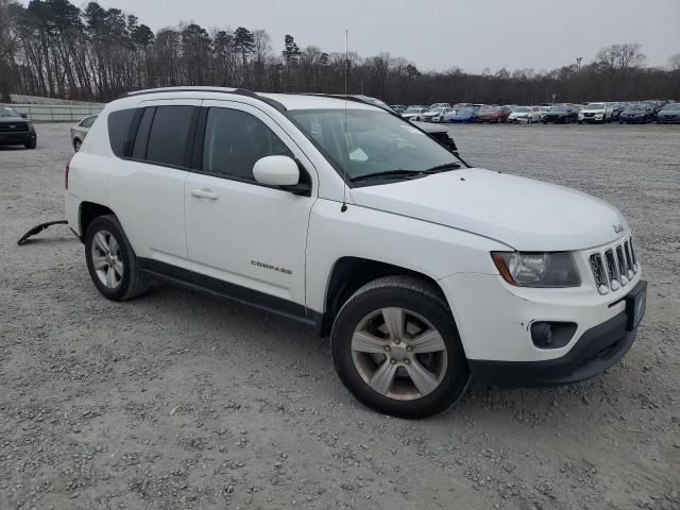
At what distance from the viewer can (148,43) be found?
213 feet

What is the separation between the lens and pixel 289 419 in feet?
10.2

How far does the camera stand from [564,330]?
8.61ft

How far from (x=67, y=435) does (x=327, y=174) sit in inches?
81.5

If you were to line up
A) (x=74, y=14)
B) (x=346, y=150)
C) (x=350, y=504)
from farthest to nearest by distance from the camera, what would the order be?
(x=74, y=14) → (x=346, y=150) → (x=350, y=504)

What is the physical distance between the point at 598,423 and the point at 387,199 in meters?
1.76

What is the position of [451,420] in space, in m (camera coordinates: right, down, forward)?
(0.64, 0.95, 3.07)

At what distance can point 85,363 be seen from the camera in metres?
3.73

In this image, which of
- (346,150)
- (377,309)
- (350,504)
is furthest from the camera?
(346,150)

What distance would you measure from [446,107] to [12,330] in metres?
56.0

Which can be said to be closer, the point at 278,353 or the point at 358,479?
the point at 358,479

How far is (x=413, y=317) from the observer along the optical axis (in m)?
2.92

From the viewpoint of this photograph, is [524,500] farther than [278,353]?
No

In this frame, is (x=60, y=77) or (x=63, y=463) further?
(x=60, y=77)

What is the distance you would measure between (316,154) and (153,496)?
2.06m

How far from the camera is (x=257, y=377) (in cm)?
356

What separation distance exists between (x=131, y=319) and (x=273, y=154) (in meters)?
2.05

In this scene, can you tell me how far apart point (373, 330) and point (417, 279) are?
0.42 meters

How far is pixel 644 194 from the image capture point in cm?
1023

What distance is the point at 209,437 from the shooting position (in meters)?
2.93

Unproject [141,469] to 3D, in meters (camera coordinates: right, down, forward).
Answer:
(-0.99, 1.07, 2.67)

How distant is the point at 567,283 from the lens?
8.74ft

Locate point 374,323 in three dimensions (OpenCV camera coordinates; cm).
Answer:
(20, 40, 310)
